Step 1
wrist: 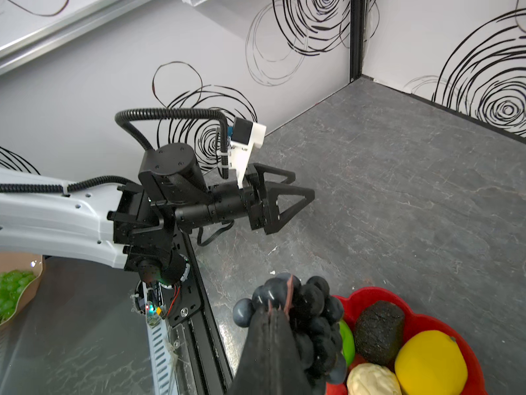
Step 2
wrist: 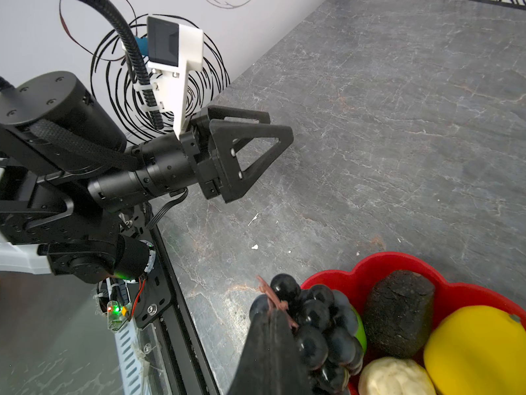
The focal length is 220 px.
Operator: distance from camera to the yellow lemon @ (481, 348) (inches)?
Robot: It's 6.5 in away.
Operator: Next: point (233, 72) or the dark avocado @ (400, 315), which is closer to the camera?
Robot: The closer one is the dark avocado @ (400, 315).
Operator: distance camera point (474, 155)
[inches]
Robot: About 11.3 in.
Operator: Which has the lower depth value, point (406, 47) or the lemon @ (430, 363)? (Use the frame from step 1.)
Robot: The lemon @ (430, 363) is in front.
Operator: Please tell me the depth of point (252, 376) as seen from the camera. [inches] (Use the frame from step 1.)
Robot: It's roughly 2.4 in from the lens.
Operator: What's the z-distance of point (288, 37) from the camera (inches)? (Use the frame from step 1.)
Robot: It's 24.6 in away.
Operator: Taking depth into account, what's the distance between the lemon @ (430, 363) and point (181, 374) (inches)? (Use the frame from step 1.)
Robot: 14.5 in
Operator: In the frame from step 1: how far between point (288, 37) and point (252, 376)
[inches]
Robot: Best guess: 29.0 in.
